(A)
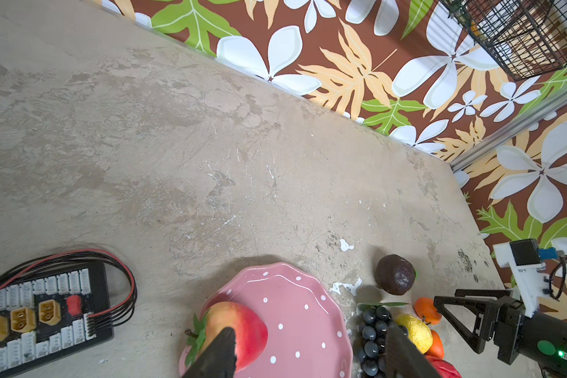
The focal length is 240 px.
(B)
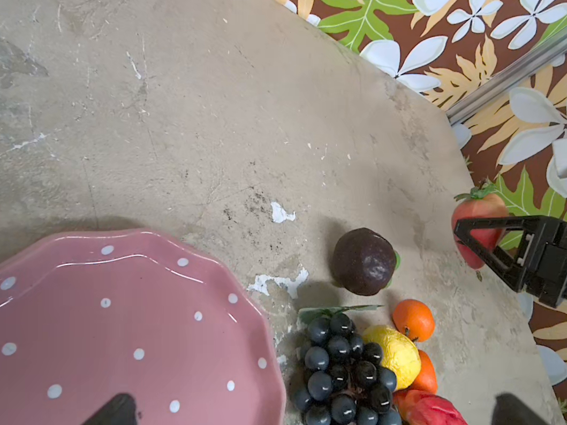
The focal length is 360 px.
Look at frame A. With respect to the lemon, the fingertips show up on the left side of the frame.
